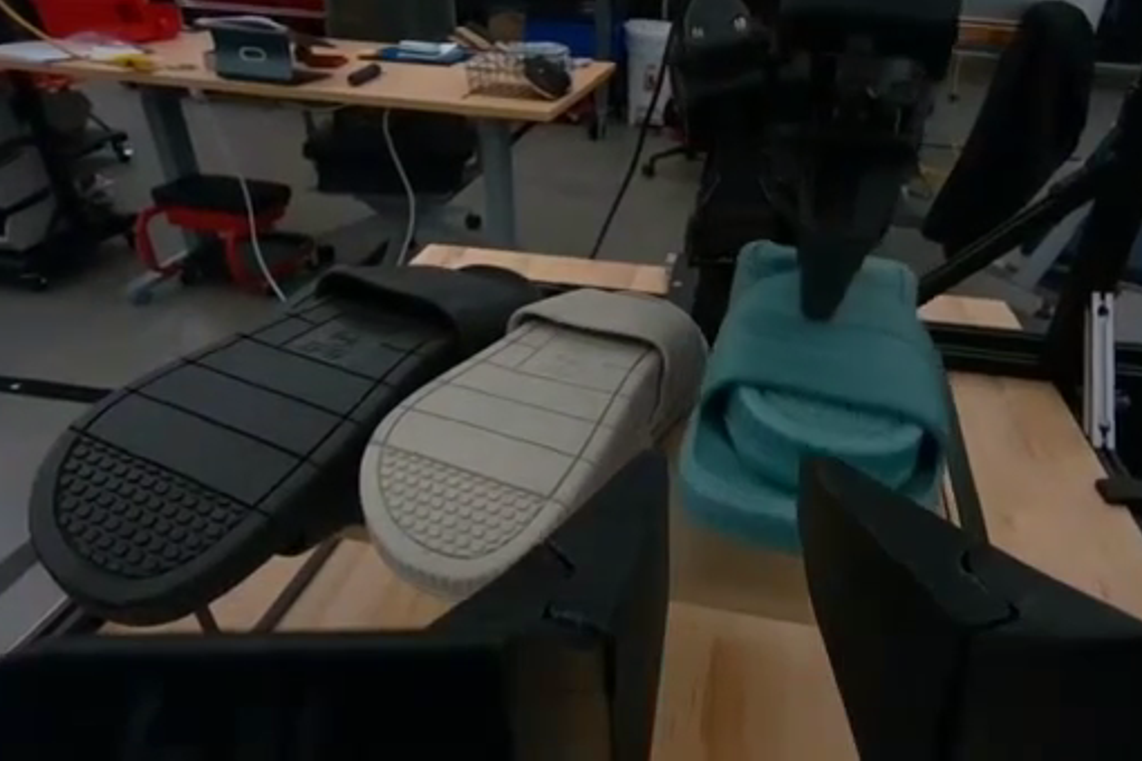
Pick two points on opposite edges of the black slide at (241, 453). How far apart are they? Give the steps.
Actual size: about 25.7 cm
Opposite edges: (46, 563), (534, 290)
Size in pixels = sqrt((534 - 46)^2 + (563 - 290)^2) = 559 px
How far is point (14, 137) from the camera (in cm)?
261.3
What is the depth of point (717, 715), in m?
0.436
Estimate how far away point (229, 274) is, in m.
2.828
